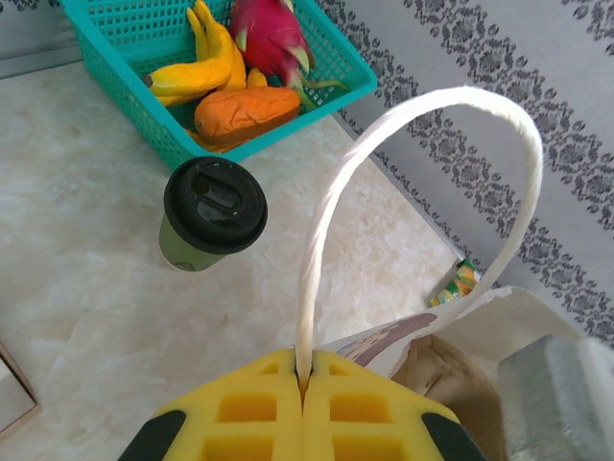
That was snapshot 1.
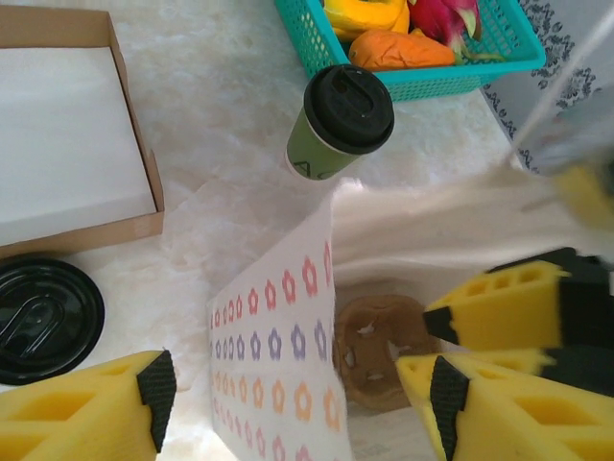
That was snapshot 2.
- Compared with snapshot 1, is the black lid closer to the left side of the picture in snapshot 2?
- no
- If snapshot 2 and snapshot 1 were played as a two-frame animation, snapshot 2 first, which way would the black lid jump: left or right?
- left
